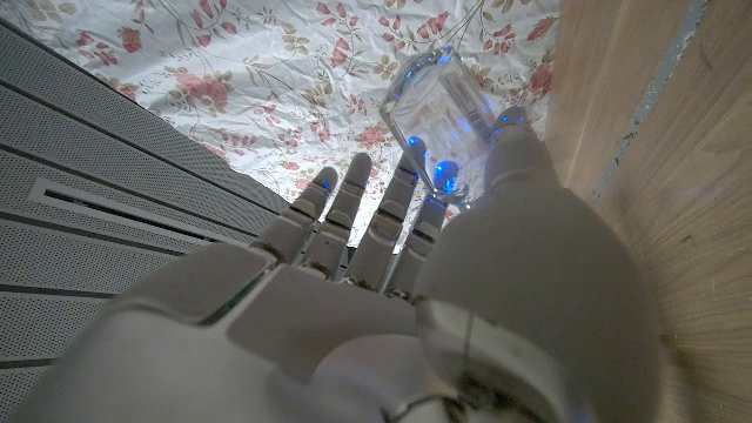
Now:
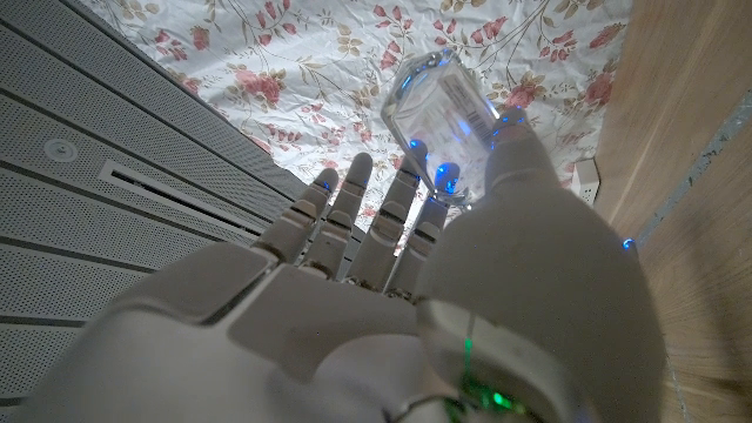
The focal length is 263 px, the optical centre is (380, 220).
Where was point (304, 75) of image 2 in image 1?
[253, 76]
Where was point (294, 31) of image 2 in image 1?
[234, 30]
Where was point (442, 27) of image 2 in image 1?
[388, 23]
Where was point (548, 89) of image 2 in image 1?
[494, 81]
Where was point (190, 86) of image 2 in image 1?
[126, 92]
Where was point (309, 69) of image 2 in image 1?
[257, 70]
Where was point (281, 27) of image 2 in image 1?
[220, 27]
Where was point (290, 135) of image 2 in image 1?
[245, 139]
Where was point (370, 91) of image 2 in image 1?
[324, 89]
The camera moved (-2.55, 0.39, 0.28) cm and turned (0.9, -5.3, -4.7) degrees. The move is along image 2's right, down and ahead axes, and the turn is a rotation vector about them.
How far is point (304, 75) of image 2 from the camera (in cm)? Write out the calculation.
Match in image 1: (253, 76)
Lens distortion: small, but non-square pixels can throw off triangulation
Estimated depth: about 55.1 cm
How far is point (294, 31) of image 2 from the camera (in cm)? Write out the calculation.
Match in image 1: (234, 30)
Lens distortion: small, but non-square pixels can throw off triangulation
Estimated depth: about 46.9 cm
